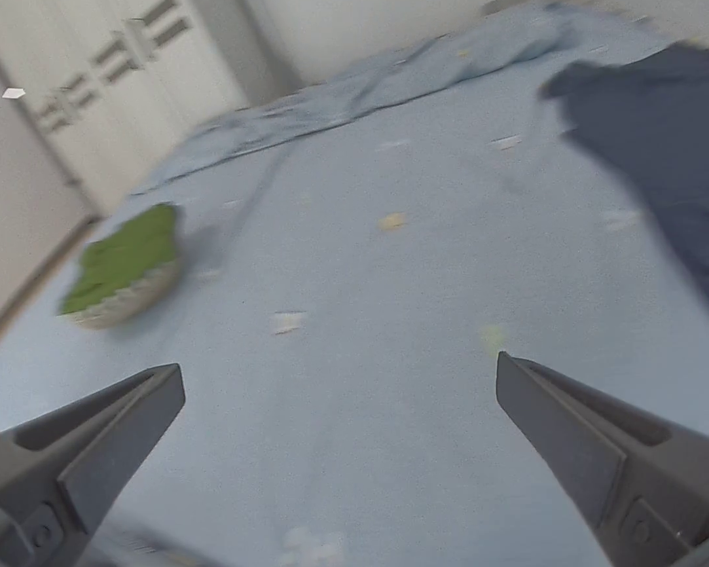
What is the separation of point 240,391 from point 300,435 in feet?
0.32

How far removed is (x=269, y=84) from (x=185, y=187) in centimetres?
99.6

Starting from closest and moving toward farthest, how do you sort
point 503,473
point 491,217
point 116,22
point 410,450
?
point 503,473 < point 410,450 < point 491,217 < point 116,22

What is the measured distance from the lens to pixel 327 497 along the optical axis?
0.895ft

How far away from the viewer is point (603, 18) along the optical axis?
62.2 centimetres

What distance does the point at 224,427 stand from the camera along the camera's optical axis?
0.35 m

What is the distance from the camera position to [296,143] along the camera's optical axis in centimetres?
83.8

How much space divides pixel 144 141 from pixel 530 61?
6.419 feet

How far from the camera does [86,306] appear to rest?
474mm

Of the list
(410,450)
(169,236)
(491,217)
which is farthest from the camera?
(169,236)

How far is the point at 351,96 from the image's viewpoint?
814 millimetres

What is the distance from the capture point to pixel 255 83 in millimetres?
1469

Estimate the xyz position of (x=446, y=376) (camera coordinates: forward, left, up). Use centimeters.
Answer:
(30.8, -8.3, -8.5)

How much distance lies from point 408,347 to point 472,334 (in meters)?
0.06

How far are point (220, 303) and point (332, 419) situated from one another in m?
0.27

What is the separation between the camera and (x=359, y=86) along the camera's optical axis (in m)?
0.82

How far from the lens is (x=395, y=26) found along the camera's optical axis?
144.0 cm

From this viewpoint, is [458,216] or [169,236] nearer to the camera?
[458,216]

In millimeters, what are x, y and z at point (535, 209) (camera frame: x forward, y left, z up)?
(385, -225, 82)

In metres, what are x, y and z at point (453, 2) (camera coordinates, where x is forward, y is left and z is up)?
(1.297, -0.536, 1.373)

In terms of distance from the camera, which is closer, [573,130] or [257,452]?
[257,452]

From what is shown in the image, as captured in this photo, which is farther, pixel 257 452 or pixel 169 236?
pixel 169 236

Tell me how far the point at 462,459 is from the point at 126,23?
1.97 m
